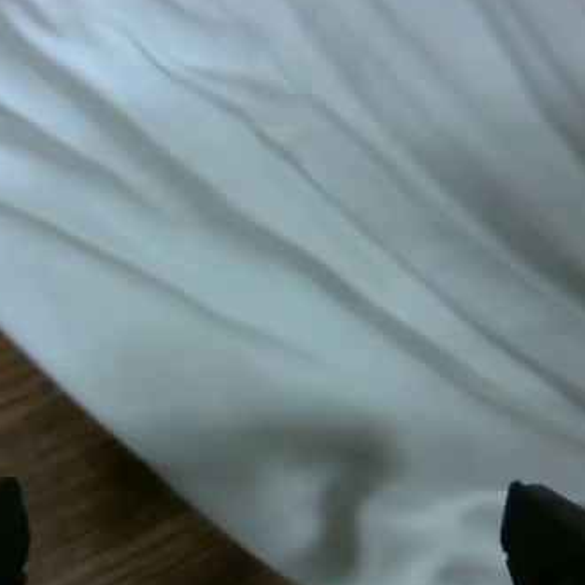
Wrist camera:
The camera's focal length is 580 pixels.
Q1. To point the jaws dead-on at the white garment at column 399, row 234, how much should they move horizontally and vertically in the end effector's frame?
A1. right 28 mm, up 29 mm

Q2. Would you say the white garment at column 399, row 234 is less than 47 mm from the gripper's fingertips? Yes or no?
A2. no

